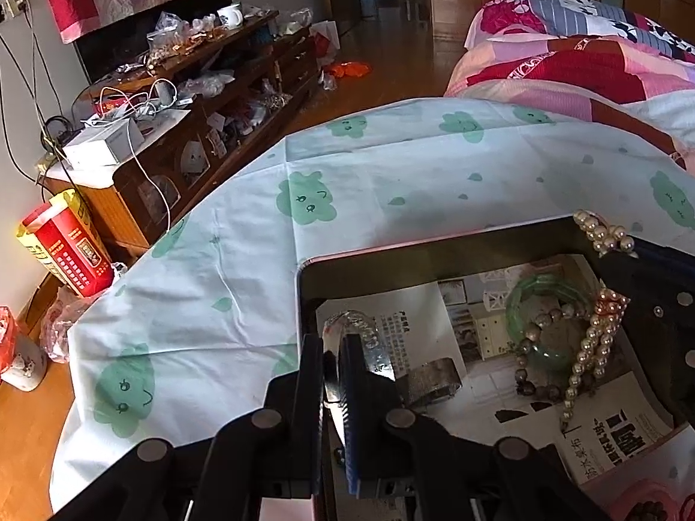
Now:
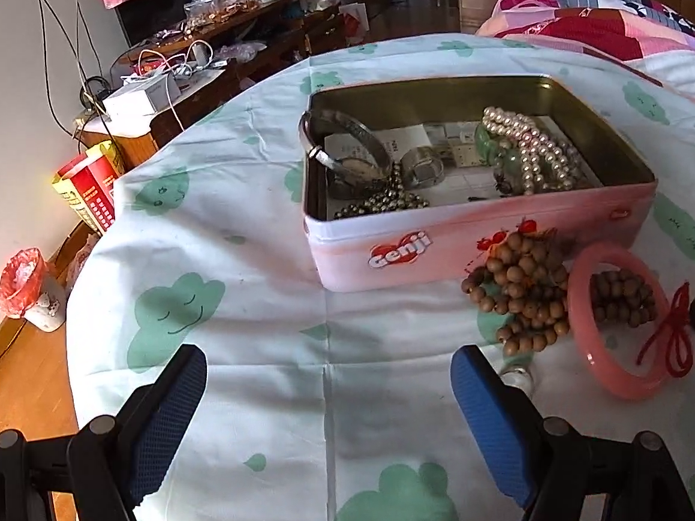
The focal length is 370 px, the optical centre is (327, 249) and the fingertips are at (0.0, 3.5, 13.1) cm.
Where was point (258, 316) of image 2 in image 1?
out of view
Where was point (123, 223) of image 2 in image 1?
[88, 435]
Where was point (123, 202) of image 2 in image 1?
[82, 398]
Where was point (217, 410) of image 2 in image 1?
out of view
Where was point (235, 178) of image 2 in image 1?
[209, 377]
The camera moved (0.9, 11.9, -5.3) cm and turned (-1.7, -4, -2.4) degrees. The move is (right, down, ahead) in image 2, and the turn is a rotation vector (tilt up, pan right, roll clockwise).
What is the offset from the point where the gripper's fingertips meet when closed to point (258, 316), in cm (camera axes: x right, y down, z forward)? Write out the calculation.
Match in image 1: out of view, so can't triangulate
Depth by eye ≈ 17.5 cm
Right of the camera = (x − centre x) × depth / focal length = (258 − 327) × 17.5 / 370 = -3.3 cm
Down from the camera = (y − centre y) × depth / focal length = (316 − 249) × 17.5 / 370 = 3.2 cm
Offset = (right, down, depth) − fingertips = (-3.3, 3.2, 17.5) − (0.0, 3.5, 13.1) = (-3.3, -0.3, 4.4) cm
Would the fingertips close on that exact spot? no
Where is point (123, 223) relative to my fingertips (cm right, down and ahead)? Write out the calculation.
Match in image 1: (88, 435)
Lens distortion: too large to triangulate
Depth by eye ≈ 23.7 cm
Right of the camera ≈ -14.6 cm
Down from the camera ≈ -1.9 cm
Offset = (right, down, depth) − fingertips = (-14.6, -1.9, 23.7) − (0.0, 3.5, 13.1) = (-14.6, -5.4, 10.6) cm
Would the fingertips close on that exact spot? no
